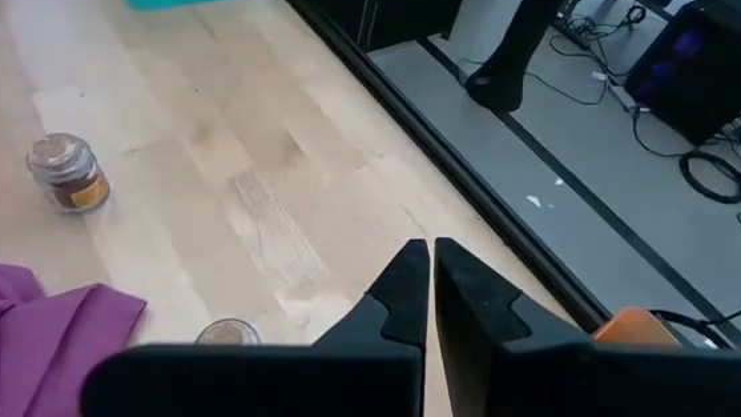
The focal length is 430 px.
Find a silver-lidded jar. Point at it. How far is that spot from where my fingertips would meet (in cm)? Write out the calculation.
Where the fingertips would meet: pixel (430, 253), depth ≈ 10.9 cm
Silver-lidded jar: pixel (63, 165), depth ≈ 30.0 cm
Ahead = object depth - fingertip depth = 30.0 - 10.9 = 19.1 cm
Right of the fingertips ≈ -24.0 cm
Down from the fingertips ≈ -2.8 cm
Total distance = √(ahead² + right² + down²) = √(19.1² + (-24.0)² + (-2.8)²) = 30.8 cm
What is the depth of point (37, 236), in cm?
32.1
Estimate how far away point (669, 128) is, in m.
2.087
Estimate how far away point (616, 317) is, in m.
0.316
